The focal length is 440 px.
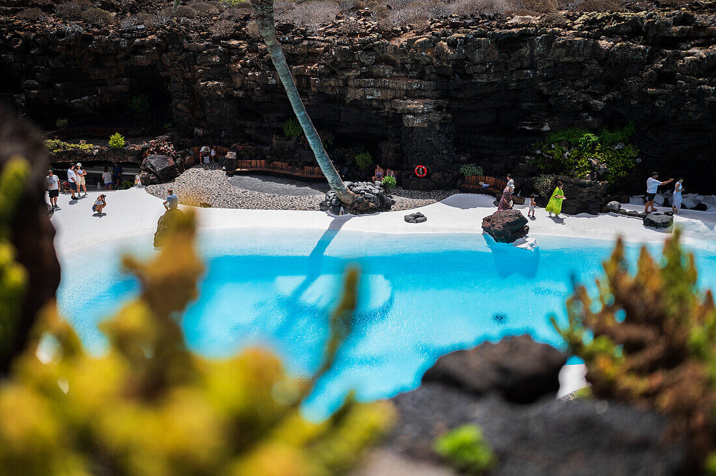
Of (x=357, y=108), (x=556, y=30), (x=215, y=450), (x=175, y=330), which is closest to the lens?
(x=215, y=450)

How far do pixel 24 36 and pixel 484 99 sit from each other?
23371 mm

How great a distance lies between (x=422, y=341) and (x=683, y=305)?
5.98 metres

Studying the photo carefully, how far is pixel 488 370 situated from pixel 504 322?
6.54 meters

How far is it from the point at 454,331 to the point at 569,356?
5.14m

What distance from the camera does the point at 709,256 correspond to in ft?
45.1

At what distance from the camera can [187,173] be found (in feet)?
70.0

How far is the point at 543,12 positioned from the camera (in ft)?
60.3

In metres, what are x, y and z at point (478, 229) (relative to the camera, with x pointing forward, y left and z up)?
(15.73, -4.32, 0.29)

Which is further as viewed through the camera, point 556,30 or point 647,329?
point 556,30

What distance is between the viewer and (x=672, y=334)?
518cm

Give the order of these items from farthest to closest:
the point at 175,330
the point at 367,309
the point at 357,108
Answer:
the point at 357,108 > the point at 367,309 > the point at 175,330

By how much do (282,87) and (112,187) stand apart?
9.09m

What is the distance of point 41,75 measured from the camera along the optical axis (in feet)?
75.7

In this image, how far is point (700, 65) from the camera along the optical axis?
15.2m

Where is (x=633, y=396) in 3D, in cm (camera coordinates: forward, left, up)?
(482, -302, -174)

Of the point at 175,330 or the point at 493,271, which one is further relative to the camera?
the point at 493,271

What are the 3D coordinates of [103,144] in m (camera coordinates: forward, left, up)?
(22.55, 13.09, 4.80)

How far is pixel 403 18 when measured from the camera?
19.4 m

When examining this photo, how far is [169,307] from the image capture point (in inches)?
78.0

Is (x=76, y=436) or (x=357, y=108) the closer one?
(x=76, y=436)

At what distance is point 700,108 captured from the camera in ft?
52.1

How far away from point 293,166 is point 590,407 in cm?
1839
